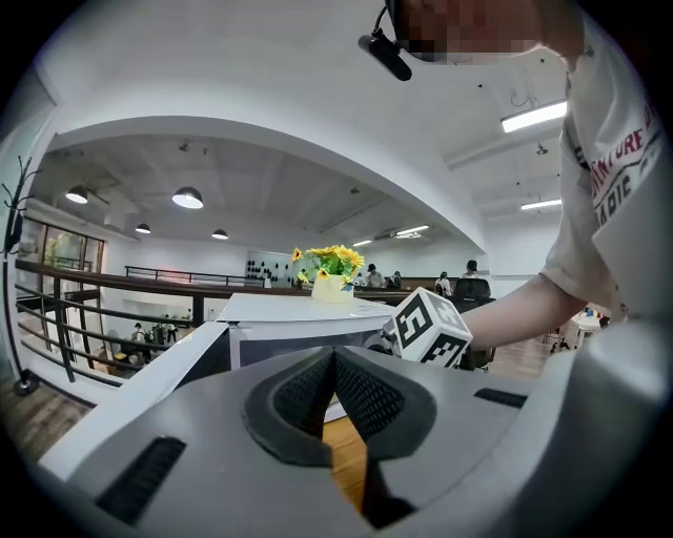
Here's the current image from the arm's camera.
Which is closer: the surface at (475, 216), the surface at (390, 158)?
surface at (390, 158)
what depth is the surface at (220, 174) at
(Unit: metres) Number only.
2.54
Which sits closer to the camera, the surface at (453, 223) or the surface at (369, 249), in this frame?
surface at (453, 223)
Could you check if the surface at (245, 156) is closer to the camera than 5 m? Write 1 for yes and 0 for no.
1
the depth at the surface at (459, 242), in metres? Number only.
3.69
